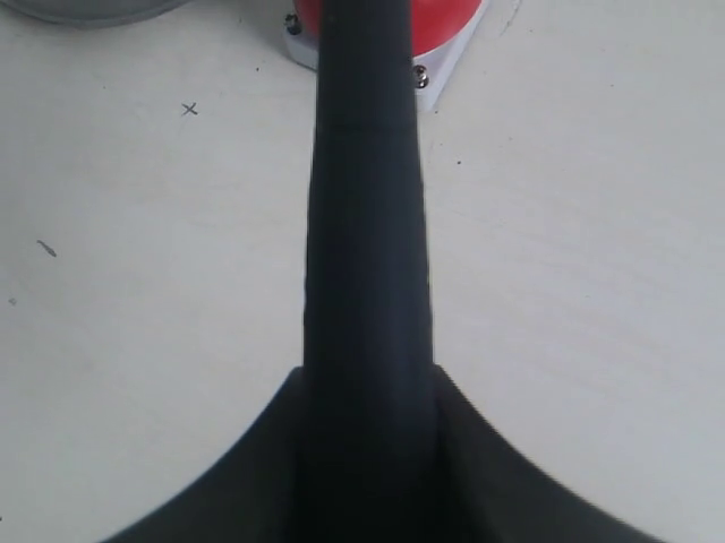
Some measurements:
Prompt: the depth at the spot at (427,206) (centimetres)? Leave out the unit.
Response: 28.1

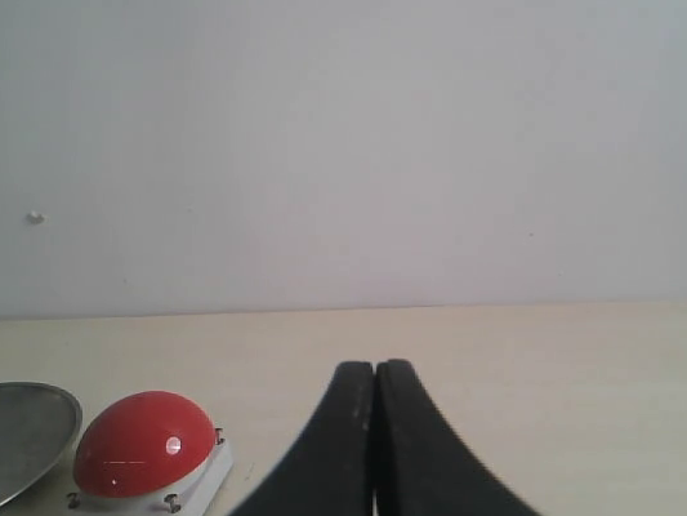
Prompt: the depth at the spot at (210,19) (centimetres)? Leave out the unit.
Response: 61.4

